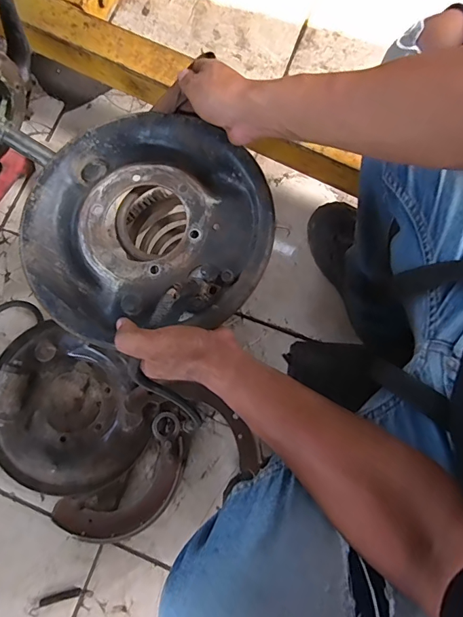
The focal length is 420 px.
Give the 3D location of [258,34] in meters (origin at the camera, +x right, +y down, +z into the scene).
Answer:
(0.057, -0.589, 0.855)

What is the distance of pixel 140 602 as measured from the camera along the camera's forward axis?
66.8cm

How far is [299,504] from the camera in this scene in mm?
356

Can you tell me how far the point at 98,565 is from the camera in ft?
2.205

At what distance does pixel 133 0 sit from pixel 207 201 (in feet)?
2.358

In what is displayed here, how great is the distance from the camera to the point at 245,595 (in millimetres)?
298

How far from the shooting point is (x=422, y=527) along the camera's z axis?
31.6 cm

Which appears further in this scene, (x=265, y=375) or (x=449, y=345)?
(x=449, y=345)

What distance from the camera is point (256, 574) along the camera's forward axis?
0.308 m

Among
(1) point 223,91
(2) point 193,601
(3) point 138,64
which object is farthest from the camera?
(3) point 138,64

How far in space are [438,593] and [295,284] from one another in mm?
521

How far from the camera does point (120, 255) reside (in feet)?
1.453

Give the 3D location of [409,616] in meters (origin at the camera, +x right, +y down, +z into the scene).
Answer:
(0.121, 0.210, 0.324)

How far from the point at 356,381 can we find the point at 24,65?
0.605m

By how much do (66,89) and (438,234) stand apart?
784 millimetres

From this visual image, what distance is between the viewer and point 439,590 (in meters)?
0.298

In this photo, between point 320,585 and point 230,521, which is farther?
point 230,521

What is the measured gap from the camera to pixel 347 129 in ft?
1.184

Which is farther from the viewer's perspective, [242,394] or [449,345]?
[449,345]

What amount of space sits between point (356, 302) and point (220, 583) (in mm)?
432

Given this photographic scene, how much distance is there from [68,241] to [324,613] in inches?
15.93

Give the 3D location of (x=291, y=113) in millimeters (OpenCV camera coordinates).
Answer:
(53, -178, 370)

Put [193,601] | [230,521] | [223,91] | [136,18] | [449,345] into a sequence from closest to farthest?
1. [193,601]
2. [230,521]
3. [223,91]
4. [449,345]
5. [136,18]
